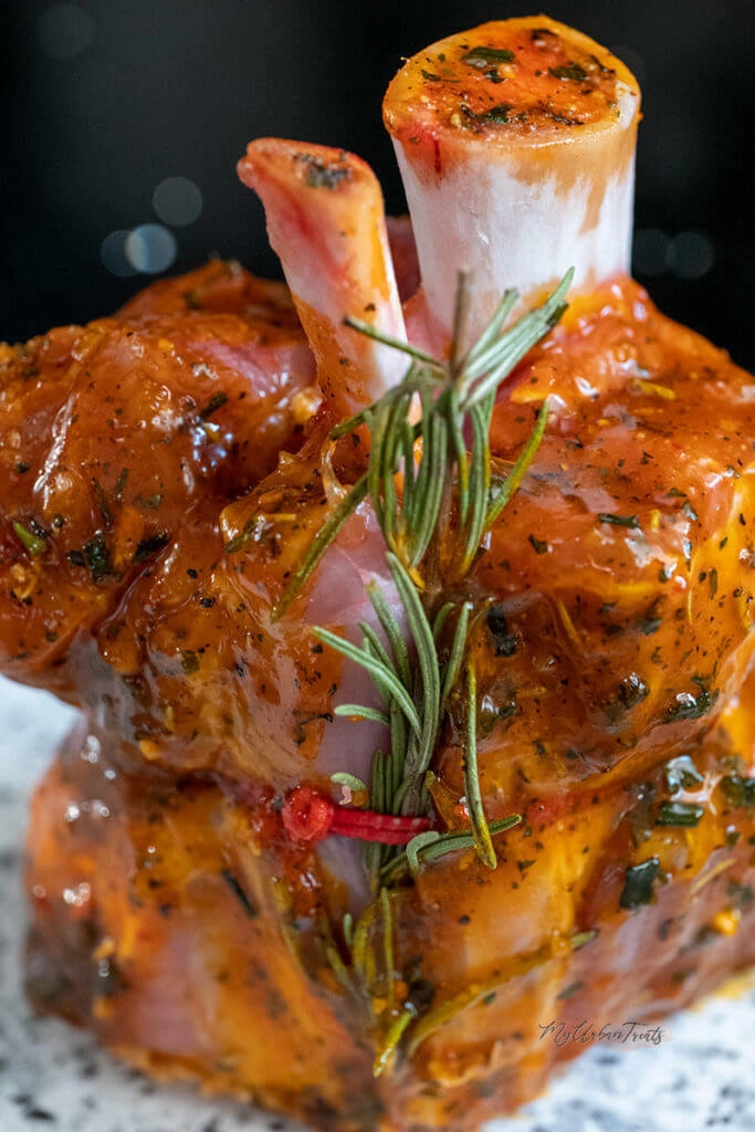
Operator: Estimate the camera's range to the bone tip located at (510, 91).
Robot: 19.6 centimeters
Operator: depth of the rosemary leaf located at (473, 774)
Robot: 18.3 centimeters
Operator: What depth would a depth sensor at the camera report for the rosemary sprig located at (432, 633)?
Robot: 18.6 centimeters
